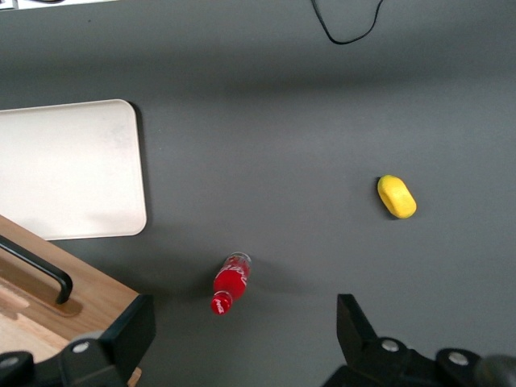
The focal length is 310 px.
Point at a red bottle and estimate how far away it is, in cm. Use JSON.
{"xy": [230, 282], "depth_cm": 49.0}
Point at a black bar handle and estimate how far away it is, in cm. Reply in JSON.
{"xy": [8, 245], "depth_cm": 34.8}
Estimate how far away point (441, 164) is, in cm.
58.5
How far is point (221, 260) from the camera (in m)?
0.627
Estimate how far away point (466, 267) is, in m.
0.599
